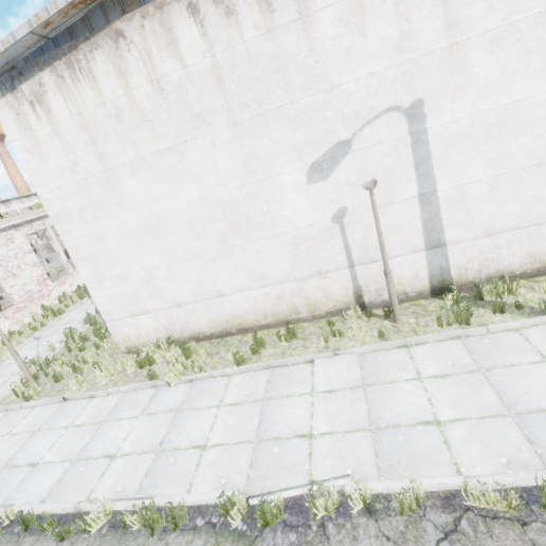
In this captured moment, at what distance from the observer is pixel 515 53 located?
6.51 meters

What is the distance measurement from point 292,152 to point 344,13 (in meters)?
2.72

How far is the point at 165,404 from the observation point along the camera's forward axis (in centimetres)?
762

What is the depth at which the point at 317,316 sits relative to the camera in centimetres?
919

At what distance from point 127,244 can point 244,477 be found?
21.3 feet

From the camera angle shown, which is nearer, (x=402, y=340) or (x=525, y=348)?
(x=525, y=348)

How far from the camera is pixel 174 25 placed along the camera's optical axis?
6.98m

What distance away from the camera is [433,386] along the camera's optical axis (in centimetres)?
598

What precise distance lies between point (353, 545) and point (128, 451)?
462 centimetres

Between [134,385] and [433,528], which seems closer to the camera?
[433,528]

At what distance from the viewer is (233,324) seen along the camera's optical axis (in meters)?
9.63

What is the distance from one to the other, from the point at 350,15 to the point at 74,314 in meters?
16.8

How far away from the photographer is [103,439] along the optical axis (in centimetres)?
722

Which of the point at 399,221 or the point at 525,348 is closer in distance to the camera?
the point at 525,348

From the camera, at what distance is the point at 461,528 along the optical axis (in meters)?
3.97

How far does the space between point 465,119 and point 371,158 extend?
191cm

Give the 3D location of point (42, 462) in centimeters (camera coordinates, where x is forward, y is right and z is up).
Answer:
(709, -492, -405)

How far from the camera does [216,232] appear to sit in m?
8.62

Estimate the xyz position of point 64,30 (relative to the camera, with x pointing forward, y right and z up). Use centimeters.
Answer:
(726, -460, 533)

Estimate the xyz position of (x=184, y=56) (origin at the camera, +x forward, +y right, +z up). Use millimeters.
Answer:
(7177, -1908, 4644)

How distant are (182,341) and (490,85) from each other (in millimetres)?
9617

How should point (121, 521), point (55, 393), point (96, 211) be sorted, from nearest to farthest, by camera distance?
point (121, 521)
point (96, 211)
point (55, 393)

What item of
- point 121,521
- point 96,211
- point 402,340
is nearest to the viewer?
point 121,521
